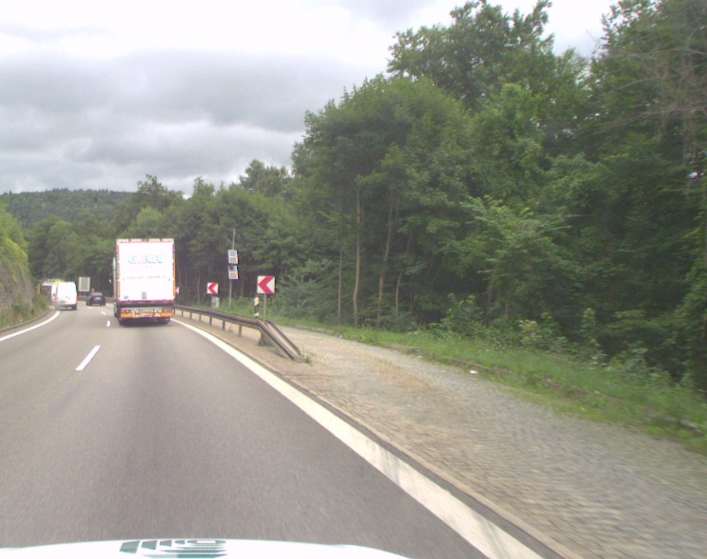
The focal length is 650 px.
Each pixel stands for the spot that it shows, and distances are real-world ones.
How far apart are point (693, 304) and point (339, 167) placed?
22161mm

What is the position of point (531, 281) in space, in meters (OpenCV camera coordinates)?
(5.93, 0.07, 26.03)

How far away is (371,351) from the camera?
21.7 metres

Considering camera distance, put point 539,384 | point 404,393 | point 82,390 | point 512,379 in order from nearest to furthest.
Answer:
point 82,390, point 404,393, point 539,384, point 512,379

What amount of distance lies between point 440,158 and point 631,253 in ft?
26.9

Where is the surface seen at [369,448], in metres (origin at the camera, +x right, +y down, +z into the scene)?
(0.11, 1.61, 6.55)

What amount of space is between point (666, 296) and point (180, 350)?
59.0 feet

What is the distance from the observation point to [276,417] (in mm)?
7924

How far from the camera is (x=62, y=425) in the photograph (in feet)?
22.9

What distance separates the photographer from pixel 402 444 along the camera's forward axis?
22.9ft

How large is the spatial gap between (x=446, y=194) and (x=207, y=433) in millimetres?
24896

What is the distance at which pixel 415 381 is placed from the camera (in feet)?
43.7

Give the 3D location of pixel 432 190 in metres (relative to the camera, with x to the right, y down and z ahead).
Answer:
(3.14, -3.89, 31.17)

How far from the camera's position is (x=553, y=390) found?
13905 mm

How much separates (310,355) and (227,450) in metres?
11.3

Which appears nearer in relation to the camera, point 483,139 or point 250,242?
point 483,139

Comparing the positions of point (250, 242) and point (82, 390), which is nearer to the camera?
point (82, 390)

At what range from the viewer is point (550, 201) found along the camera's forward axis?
3188 centimetres

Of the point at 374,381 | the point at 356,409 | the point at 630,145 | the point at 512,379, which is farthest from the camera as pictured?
the point at 630,145

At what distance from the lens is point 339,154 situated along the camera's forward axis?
3523cm

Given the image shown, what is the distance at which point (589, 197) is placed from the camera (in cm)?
2736

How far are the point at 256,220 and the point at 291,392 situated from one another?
198 feet

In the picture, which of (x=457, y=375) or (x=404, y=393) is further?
(x=457, y=375)
